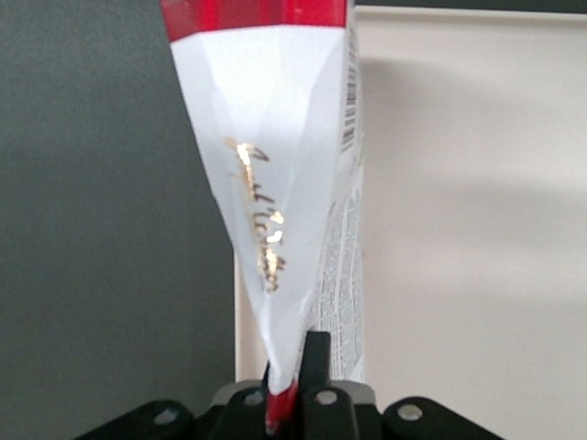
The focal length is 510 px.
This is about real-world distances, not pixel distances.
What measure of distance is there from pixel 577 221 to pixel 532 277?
0.039 metres

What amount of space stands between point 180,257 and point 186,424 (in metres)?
0.181

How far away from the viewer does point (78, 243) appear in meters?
0.290

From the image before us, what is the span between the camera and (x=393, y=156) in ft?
0.872

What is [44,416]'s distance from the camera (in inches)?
12.30

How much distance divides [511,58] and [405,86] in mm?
57

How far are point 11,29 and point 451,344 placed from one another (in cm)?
28.8

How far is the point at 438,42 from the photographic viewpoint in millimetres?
253

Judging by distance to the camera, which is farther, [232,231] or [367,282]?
[367,282]

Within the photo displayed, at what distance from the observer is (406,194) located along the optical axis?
10.61 inches

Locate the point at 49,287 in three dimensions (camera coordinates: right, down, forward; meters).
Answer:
(-0.134, 0.037, 0.296)

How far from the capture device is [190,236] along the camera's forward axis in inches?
11.24

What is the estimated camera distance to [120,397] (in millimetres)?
307

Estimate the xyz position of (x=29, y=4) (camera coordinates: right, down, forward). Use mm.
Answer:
(-133, -110, 264)

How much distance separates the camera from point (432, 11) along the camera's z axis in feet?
0.808

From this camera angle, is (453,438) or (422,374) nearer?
(453,438)

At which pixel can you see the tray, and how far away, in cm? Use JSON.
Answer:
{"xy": [544, 262], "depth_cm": 27.2}

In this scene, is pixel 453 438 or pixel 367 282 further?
pixel 367 282
